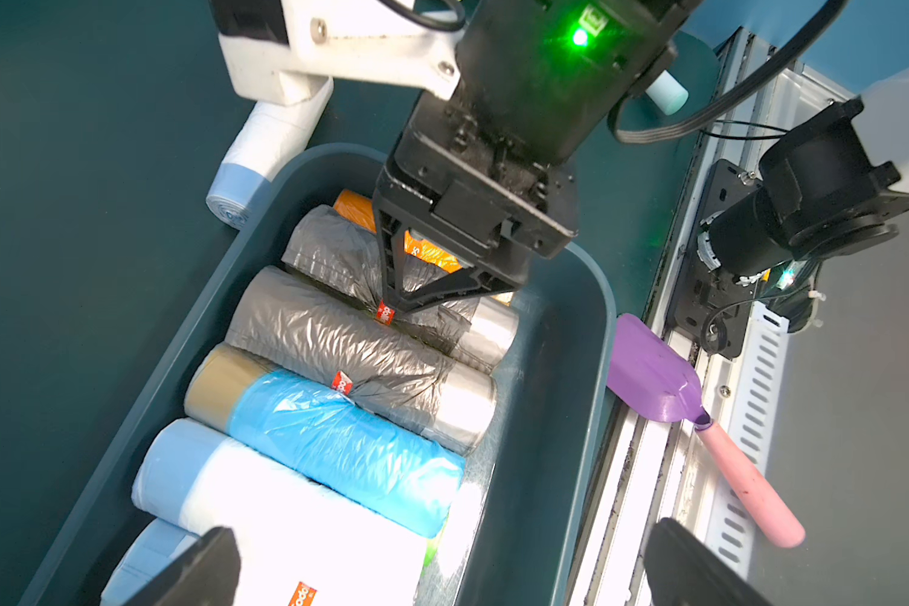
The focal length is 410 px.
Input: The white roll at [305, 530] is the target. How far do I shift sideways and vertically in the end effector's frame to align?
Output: 2.6 in to the left, 3.9 in down
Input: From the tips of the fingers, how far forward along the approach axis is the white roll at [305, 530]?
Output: 2.8 in
